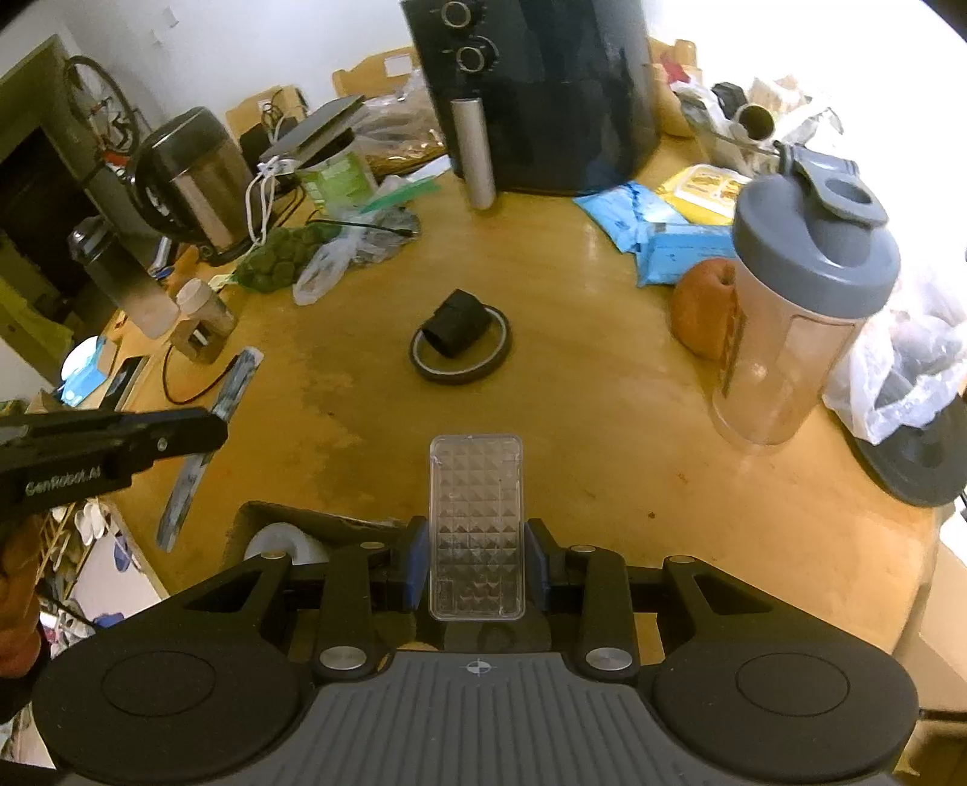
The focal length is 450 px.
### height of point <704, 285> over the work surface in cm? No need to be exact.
6 cm.

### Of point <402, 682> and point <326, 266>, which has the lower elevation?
Point <326, 266>.

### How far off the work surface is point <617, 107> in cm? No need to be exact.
11 cm.

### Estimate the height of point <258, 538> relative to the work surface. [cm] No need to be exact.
7 cm.

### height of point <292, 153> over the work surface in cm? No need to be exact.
14 cm.

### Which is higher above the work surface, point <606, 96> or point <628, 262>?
Point <606, 96>.

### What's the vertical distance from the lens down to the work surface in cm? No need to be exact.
29 cm.

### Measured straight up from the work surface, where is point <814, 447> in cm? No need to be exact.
0 cm.

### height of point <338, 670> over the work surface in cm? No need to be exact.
23 cm.

